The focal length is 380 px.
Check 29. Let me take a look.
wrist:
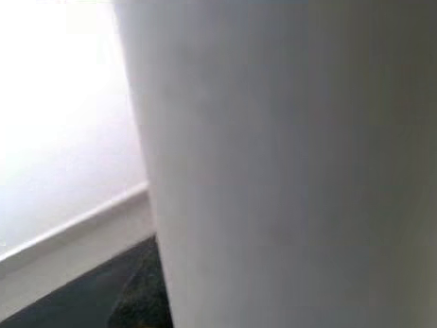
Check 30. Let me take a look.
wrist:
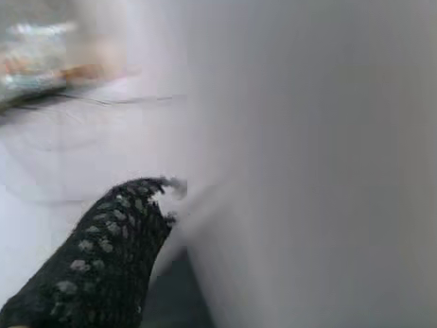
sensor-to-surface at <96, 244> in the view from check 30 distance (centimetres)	7.3
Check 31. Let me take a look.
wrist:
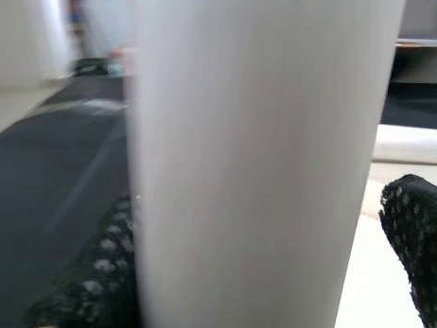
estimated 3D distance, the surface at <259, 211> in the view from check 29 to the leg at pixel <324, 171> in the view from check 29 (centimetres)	1.0
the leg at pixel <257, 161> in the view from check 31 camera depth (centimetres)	5.3
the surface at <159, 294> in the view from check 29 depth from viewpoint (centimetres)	6.8
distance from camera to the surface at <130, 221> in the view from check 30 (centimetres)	7.9
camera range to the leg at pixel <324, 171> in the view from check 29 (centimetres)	4.3
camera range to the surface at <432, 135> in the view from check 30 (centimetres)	6.5
